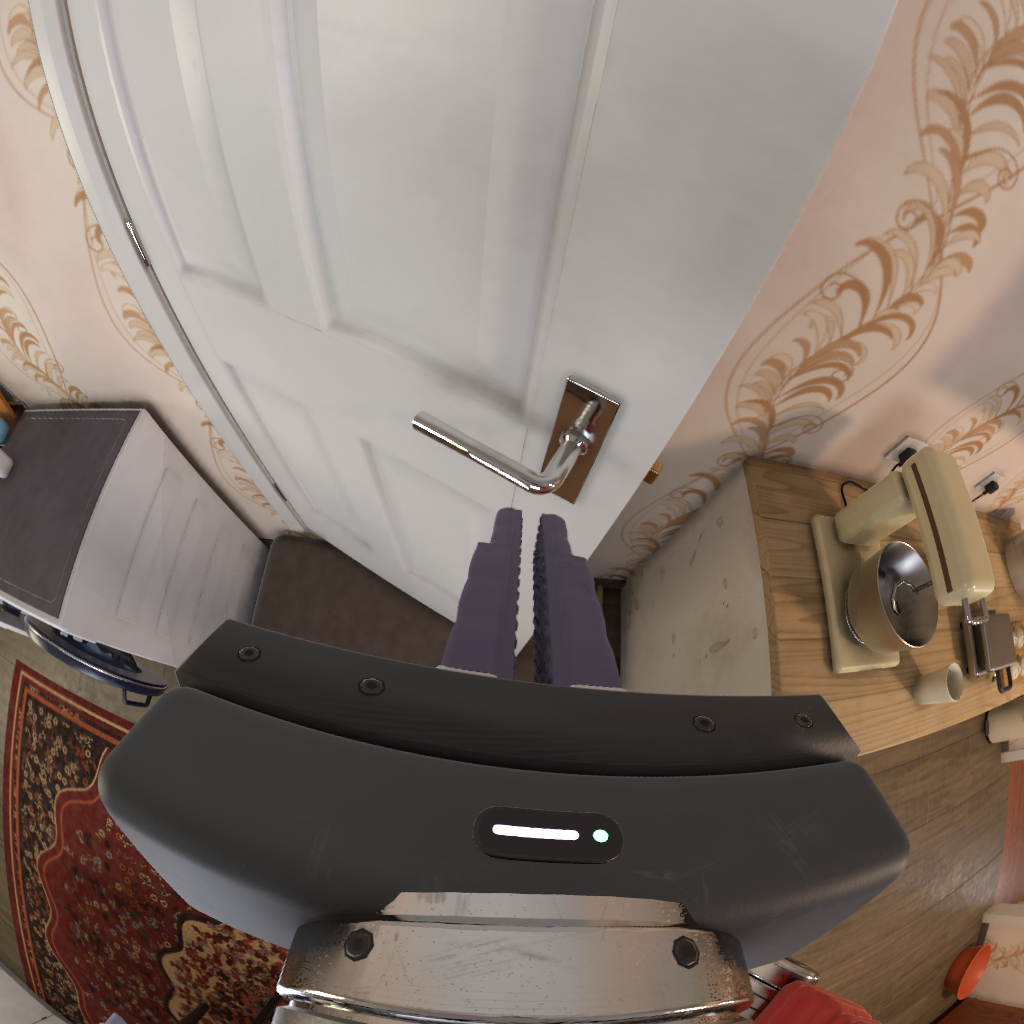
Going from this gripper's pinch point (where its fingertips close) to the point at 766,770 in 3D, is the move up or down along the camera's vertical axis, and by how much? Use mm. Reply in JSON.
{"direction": "down", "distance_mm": 34}

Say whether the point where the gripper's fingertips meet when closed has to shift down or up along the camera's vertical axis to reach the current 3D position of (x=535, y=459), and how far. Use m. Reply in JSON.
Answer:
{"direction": "up", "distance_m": 0.058}

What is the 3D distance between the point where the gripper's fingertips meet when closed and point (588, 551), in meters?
0.296

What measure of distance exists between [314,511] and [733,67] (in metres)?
1.210

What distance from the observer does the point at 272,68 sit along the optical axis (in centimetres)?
16.4

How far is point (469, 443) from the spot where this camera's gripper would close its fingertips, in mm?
134

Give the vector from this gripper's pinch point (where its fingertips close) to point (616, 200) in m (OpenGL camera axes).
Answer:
(0.044, 0.165, 0.028)

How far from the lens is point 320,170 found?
0.243m

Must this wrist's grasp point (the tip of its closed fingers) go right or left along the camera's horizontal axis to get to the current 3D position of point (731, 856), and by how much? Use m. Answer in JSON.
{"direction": "right", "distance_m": 0.022}

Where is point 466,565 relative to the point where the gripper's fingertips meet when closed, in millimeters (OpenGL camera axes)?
(-87, -83, -566)

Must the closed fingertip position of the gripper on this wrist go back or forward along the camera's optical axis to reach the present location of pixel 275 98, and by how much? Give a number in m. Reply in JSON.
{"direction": "back", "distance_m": 0.021}

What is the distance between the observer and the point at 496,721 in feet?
0.215

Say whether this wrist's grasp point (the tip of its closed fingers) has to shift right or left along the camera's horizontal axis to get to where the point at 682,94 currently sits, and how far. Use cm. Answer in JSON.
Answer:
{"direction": "right", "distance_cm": 6.5}

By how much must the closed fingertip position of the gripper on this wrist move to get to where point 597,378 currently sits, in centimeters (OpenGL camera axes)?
(5.0, 10.1, -8.0)

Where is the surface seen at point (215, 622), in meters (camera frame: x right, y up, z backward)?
(-0.895, -0.334, -1.112)

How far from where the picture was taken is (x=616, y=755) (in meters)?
0.061

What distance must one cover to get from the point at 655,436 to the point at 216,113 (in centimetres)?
45.7

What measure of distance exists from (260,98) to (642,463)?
1.361 ft

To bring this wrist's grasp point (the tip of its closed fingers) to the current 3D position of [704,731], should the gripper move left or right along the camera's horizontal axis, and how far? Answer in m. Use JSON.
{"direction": "right", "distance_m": 0.026}

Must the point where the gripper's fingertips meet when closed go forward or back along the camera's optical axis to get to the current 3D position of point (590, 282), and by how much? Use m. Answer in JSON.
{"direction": "forward", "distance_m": 0.021}
